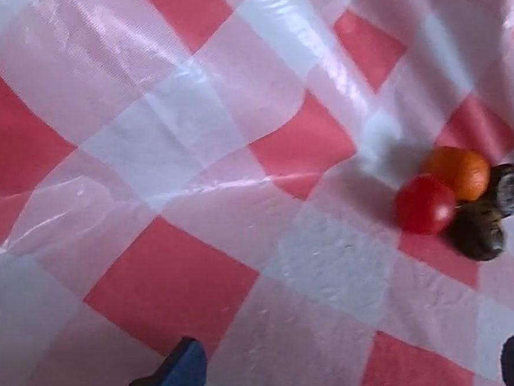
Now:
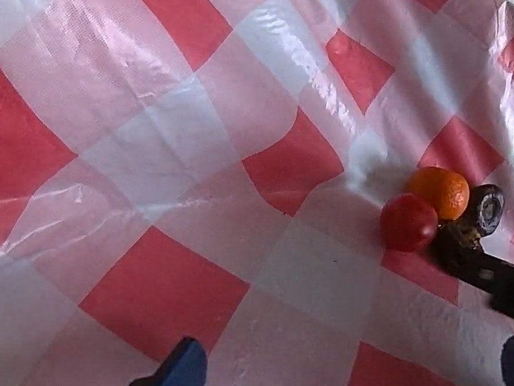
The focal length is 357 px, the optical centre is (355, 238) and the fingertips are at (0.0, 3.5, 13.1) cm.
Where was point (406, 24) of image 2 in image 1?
[416, 1]
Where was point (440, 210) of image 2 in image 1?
[458, 191]
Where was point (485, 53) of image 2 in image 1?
[499, 29]
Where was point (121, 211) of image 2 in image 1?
[125, 202]
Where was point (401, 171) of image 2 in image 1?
[417, 151]
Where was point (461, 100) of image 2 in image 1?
[477, 77]
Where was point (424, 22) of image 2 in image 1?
out of view
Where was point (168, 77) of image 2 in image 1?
[166, 61]
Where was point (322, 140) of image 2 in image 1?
[332, 121]
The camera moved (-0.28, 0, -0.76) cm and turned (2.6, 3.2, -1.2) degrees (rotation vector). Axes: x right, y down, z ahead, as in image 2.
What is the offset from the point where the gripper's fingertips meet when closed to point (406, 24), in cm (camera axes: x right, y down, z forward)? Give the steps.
In image 1: (416, 1)
Lens distortion: too large to triangulate
Depth by eye ≈ 23.2 cm
Right of the camera ≈ 3.8 cm
Down from the camera ≈ -16.1 cm
From the fingertips = (right, down, depth) − fingertips = (3.8, -16.1, 23.2) − (0.0, 3.5, 13.1) = (3.8, -19.6, 10.1) cm
Would closing now pinch that exact spot? no
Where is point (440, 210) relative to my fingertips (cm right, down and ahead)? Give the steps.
In image 1: (458, 191)
Lens distortion: small
Corrected for the turn = (458, 191) rotated by (-2.6, -3.2, 1.2) degrees = (437, 210)
Parallax in x = 437 − 440 = -3 px, too small to triangulate
Depth by eye ≈ 23.7 cm
Right of the camera ≈ 5.8 cm
Down from the camera ≈ -1.9 cm
From the fingertips = (right, down, depth) − fingertips = (5.8, -1.9, 23.7) − (0.0, 3.5, 13.1) = (5.8, -5.4, 10.6) cm
Would closing now pinch that exact spot? no
